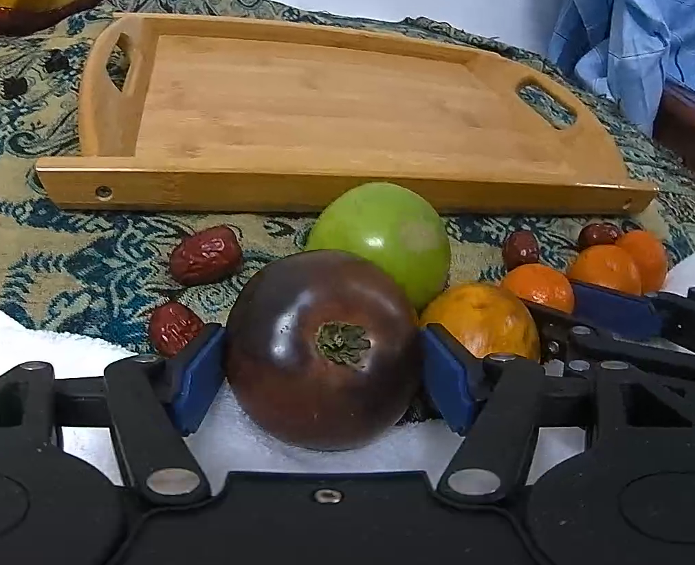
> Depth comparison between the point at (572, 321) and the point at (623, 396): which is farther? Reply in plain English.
The point at (572, 321) is further.
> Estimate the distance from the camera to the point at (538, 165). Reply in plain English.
The camera is 13.2 inches from the point at (538, 165).
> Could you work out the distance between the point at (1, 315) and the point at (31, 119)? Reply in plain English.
Around 6.3 inches, point to point.
